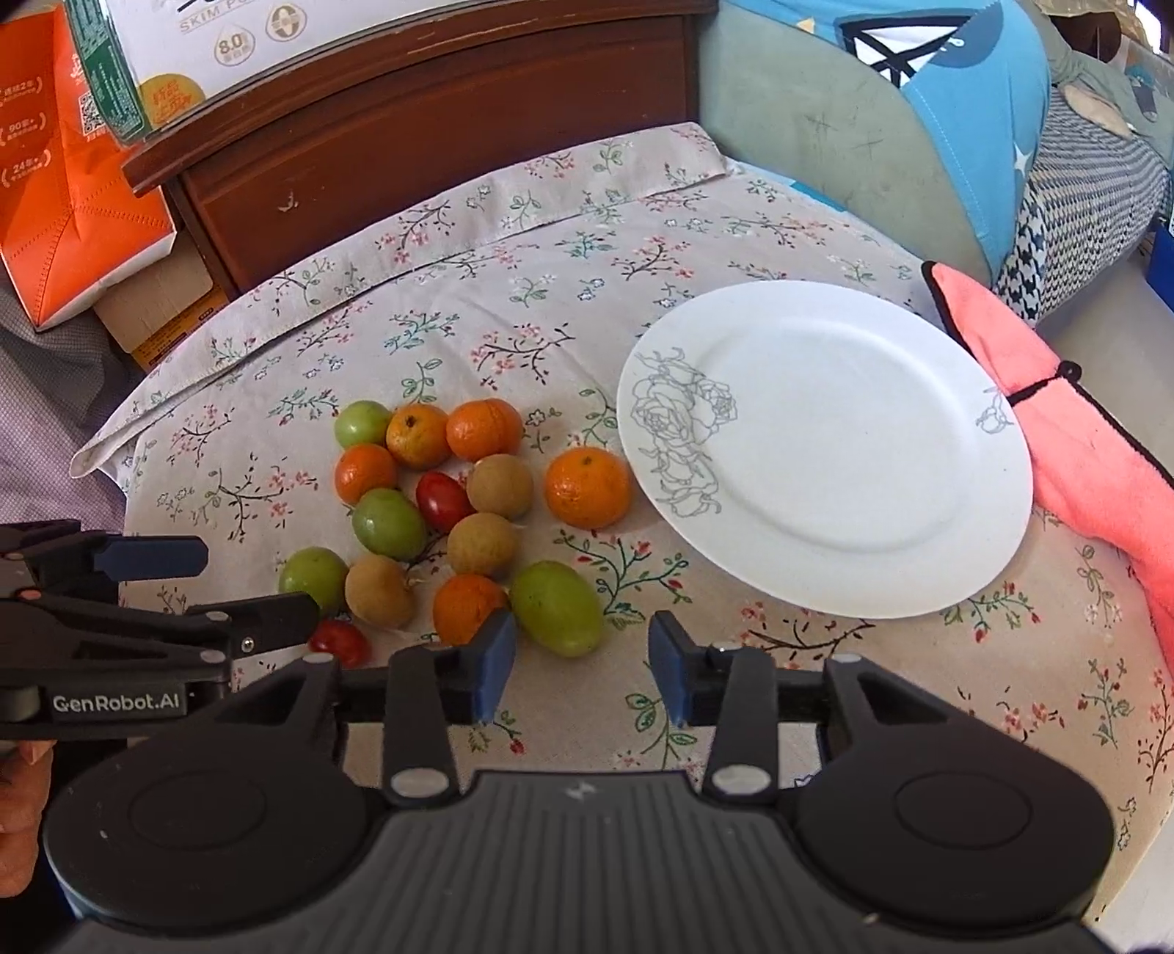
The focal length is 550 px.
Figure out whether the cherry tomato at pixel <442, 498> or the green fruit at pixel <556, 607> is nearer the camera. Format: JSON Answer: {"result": "green fruit"}
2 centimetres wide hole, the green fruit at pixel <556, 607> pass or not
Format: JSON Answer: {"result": false}
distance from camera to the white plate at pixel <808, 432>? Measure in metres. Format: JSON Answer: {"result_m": 0.237}
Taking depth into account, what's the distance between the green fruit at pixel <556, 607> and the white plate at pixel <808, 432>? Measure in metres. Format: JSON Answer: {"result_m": 0.143}
